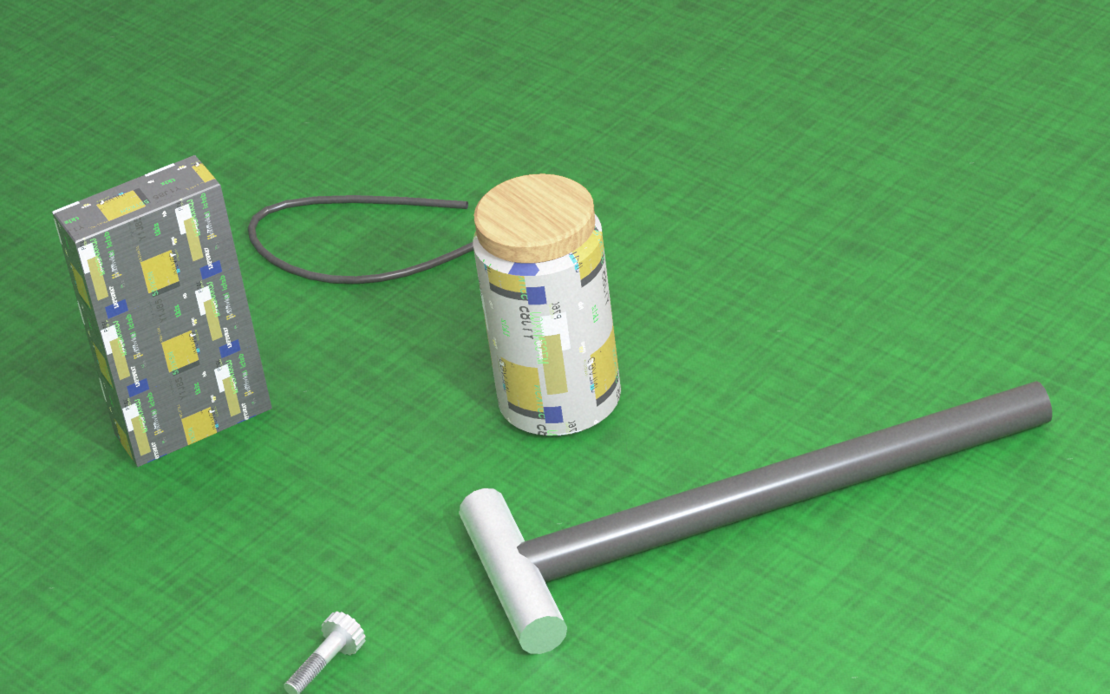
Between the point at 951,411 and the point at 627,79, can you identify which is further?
the point at 627,79

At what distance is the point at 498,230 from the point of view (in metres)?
1.481

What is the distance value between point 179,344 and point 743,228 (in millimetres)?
377

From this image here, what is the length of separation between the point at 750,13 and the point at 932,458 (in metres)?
0.496

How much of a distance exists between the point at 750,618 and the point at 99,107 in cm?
70.1

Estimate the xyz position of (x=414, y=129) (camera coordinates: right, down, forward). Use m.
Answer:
(-0.097, -0.149, 1.823)

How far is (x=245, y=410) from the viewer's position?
159.9cm

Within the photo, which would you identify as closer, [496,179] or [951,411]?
[951,411]

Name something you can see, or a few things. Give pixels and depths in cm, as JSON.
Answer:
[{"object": "bolt", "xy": [336, 641], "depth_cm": 142.9}, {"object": "jar", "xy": [546, 304], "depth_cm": 149.2}]

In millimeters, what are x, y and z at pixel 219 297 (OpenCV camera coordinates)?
(-194, -29, 1544)

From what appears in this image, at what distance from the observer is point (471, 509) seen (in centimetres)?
148.6

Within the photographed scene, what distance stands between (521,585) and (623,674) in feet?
0.244

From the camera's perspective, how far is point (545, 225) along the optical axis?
4.857 ft

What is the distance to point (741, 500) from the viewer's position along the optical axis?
147.3 centimetres

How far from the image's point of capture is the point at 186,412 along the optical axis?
1577 millimetres

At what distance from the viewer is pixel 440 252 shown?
5.619 ft

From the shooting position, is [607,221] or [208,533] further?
[607,221]

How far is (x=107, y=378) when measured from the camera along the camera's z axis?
1.554m
